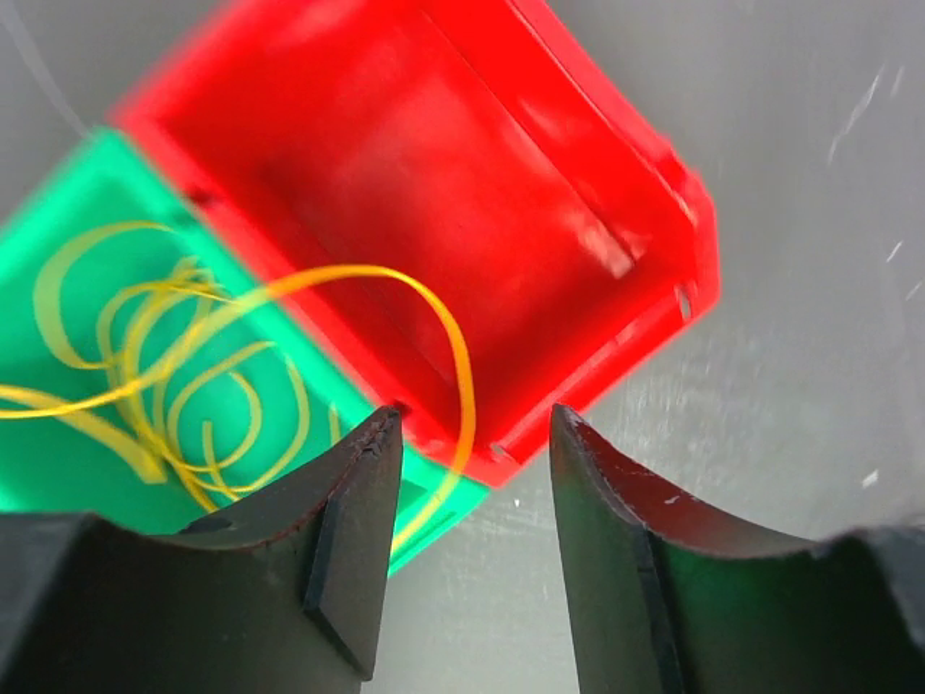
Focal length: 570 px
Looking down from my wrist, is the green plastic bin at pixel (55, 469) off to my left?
Yep.
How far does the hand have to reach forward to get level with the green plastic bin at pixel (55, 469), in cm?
1.8
